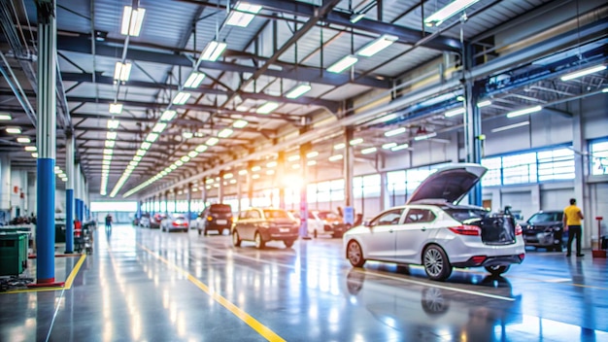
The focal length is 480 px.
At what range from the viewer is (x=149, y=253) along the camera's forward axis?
17.2 m

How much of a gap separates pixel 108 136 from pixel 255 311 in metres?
22.2

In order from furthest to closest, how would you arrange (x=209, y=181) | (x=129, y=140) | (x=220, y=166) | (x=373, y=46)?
(x=209, y=181) → (x=220, y=166) → (x=129, y=140) → (x=373, y=46)

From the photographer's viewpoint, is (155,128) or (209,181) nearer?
(155,128)

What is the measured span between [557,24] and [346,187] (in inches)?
512

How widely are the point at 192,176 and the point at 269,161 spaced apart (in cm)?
1389

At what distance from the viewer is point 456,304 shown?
23.1 ft

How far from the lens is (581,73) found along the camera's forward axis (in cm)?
1327

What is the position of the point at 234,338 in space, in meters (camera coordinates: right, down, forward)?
(-0.76, 1.84, 5.28)

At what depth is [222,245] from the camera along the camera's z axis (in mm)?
20938

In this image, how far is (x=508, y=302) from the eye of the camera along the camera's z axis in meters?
7.17

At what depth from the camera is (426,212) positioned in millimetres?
10023

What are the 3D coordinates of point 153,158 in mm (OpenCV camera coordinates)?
(-13558, -1097, 43344)

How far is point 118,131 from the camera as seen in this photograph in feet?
89.0

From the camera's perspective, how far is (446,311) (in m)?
6.56

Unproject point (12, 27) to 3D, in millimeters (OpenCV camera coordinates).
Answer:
(-6436, -3159, 10578)

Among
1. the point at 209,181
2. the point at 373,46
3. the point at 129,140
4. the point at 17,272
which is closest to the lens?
the point at 17,272

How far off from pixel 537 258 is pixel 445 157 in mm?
14272

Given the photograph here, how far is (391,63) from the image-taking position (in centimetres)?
1786

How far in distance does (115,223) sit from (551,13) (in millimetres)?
77349

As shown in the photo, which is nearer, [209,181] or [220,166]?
[220,166]

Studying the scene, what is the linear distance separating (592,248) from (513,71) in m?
9.42

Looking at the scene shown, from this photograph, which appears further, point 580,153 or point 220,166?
point 220,166
